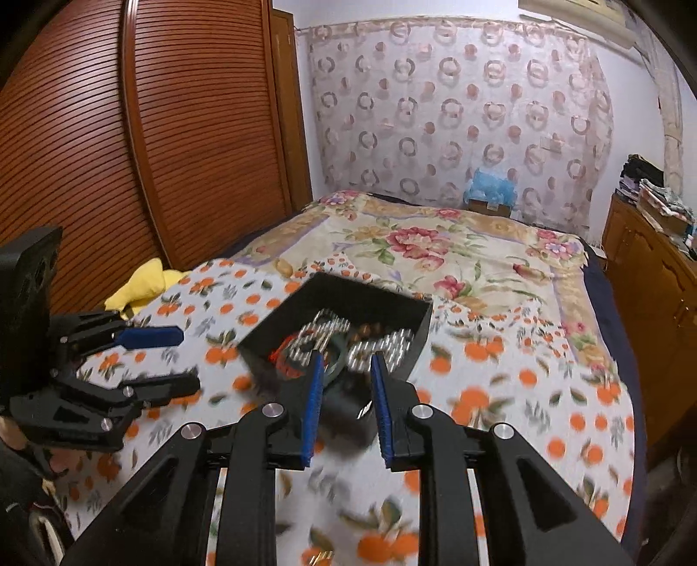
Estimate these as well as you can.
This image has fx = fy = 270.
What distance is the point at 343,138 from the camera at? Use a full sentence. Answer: The point at 343,138 has a depth from the camera of 191.5cm.
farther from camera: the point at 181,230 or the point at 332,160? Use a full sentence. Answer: For the point at 181,230 versus the point at 332,160, the deeper object is the point at 332,160.
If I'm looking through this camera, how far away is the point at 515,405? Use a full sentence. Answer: The camera is separated from the point at 515,405 by 19.3cm.
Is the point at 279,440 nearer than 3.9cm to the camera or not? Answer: no
